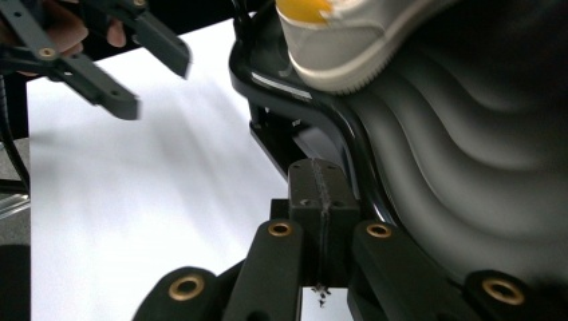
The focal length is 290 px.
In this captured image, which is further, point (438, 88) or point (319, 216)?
point (438, 88)

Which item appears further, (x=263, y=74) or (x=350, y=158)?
(x=263, y=74)

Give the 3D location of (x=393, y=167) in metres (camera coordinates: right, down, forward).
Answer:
(0.055, 0.004, 0.147)

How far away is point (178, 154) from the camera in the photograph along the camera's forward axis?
0.309m

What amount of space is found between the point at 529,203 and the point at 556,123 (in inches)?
1.44

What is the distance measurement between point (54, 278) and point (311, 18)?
0.897 feet

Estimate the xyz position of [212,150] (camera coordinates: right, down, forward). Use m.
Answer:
(-0.075, -0.010, 0.309)

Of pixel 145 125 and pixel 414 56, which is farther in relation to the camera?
pixel 145 125

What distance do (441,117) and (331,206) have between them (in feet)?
0.352

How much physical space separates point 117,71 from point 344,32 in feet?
1.298

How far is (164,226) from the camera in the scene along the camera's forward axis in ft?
0.838

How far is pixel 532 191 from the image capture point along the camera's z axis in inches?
4.74

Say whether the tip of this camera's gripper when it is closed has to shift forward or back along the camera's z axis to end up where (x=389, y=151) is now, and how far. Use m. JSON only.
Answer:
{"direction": "forward", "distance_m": 0.039}

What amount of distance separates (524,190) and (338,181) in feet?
0.297

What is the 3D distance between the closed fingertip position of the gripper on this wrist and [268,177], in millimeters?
170

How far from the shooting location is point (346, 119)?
16.6 cm

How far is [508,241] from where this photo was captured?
4.69 inches

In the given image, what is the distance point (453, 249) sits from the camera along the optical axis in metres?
0.124

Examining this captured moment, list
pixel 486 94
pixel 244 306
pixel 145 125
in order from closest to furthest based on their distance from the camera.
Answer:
pixel 244 306
pixel 486 94
pixel 145 125

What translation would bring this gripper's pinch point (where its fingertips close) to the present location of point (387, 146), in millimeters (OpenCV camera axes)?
(46, -14, 40)

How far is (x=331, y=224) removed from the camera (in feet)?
0.250

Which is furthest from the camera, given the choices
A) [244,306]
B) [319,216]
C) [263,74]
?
[263,74]

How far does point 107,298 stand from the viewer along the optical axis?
0.219 meters

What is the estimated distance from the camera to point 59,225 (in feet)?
0.867

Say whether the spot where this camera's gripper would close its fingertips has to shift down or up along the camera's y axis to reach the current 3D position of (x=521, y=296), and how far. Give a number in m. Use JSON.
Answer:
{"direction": "down", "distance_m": 0.018}

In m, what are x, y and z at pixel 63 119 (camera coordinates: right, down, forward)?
(-0.276, -0.051, 0.363)

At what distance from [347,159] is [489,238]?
7.1 centimetres
